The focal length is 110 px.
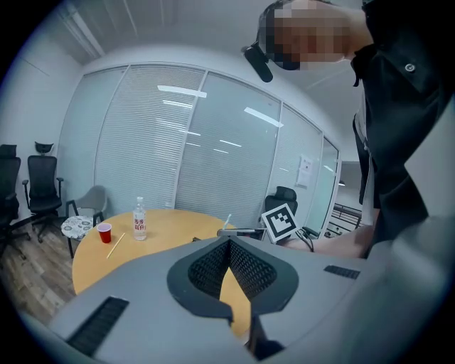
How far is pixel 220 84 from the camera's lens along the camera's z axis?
1.042m

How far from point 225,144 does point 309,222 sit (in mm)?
2206

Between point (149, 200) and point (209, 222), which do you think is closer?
point (209, 222)

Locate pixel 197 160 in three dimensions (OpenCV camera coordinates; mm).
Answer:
(-318, -222, 1097)

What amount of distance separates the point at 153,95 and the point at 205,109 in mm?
646

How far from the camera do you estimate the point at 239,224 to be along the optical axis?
1319 mm

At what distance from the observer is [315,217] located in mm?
1839

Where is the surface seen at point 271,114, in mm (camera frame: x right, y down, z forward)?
(605, -914, 1255)

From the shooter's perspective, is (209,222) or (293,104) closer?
(209,222)

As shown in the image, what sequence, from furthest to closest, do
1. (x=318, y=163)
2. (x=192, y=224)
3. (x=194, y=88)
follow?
(x=318, y=163)
(x=194, y=88)
(x=192, y=224)

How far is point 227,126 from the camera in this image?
1.134 metres

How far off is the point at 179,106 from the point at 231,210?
1332 mm

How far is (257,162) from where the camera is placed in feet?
4.190

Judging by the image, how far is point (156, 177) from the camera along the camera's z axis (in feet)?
3.303

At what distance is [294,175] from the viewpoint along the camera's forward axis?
146.8cm

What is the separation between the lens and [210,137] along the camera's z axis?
110.3cm

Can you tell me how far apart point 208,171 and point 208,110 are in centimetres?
69.0
